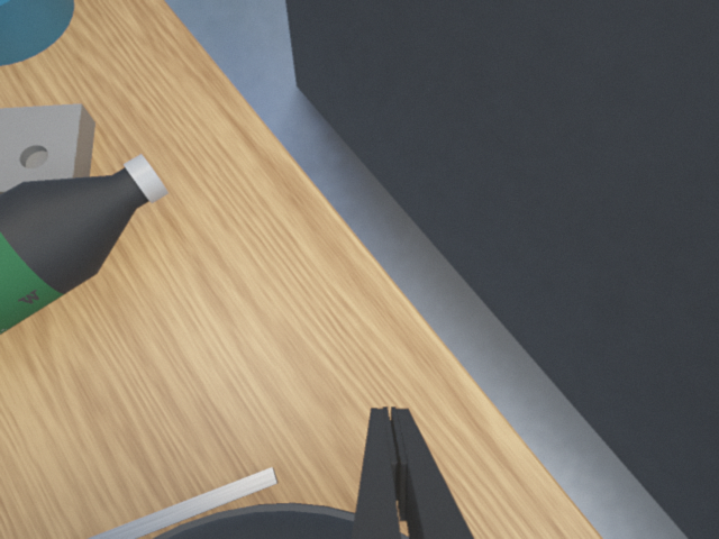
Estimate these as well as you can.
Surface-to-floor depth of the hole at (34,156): 0.7 centimeters
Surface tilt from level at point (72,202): 30 degrees
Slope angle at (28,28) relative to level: 90 degrees
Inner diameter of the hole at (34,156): 1.9 centimeters
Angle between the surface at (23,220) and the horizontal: 12 degrees
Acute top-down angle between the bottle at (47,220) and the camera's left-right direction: 38 degrees
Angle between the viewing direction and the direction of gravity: 21 degrees
